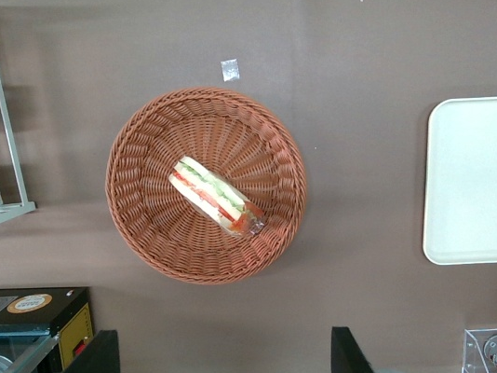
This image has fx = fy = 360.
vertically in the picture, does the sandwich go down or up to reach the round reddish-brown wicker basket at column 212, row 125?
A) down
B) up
B
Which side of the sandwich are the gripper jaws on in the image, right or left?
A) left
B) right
B
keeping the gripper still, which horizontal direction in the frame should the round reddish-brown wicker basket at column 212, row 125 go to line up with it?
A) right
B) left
A
